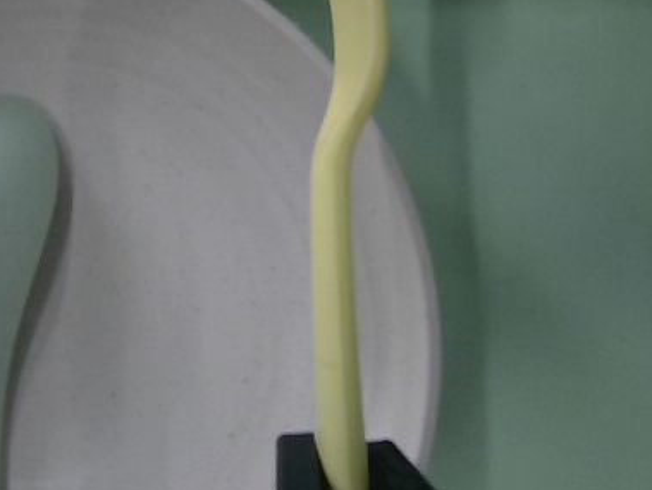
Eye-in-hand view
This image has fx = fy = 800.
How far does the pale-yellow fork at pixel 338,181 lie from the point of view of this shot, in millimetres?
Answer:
It's about 156 mm away.
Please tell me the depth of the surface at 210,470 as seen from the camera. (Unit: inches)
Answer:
That's 8.1 in.
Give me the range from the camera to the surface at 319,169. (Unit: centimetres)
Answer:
Depth: 15.6 cm.
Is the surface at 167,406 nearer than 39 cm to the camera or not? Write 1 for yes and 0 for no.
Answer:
1
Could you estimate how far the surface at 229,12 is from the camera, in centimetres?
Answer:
Its depth is about 18.8 cm.
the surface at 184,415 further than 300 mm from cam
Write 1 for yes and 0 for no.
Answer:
0
